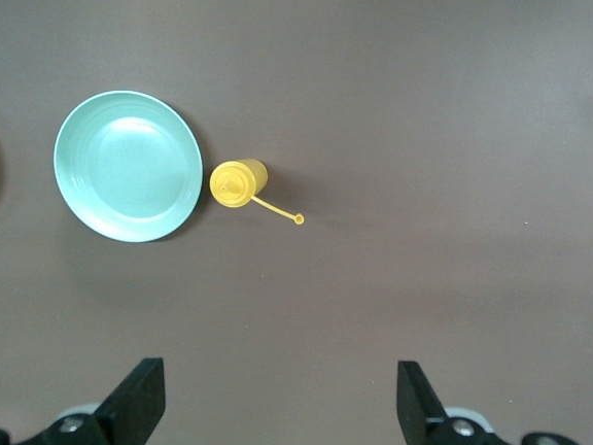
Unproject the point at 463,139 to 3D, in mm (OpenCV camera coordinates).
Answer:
(224, -111, 524)

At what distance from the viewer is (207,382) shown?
616mm

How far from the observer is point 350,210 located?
55.0 centimetres

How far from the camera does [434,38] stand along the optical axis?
0.502 m

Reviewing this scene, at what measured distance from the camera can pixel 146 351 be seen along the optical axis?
611mm

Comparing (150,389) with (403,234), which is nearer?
(150,389)

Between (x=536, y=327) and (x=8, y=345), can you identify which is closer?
(x=536, y=327)

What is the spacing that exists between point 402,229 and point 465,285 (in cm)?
12.7

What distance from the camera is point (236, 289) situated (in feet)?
1.913

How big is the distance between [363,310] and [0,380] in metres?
0.576

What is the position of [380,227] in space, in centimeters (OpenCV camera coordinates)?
(11.7, 0.6, 55.3)

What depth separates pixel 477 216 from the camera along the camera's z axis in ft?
1.781

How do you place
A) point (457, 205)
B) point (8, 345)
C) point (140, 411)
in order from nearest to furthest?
point (140, 411) < point (457, 205) < point (8, 345)

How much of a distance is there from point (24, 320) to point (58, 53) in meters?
0.393

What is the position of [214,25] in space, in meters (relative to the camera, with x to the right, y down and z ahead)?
(-0.105, -0.254, 0.515)

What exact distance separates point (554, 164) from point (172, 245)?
1.773 feet

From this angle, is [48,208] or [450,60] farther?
[48,208]

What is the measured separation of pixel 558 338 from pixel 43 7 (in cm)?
84.6

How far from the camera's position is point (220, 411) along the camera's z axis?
0.624 m

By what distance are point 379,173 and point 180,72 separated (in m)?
0.296

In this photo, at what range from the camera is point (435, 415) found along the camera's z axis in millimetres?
111

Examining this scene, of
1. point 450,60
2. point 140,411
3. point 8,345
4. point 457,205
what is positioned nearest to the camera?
point 140,411

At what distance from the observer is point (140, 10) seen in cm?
51.7
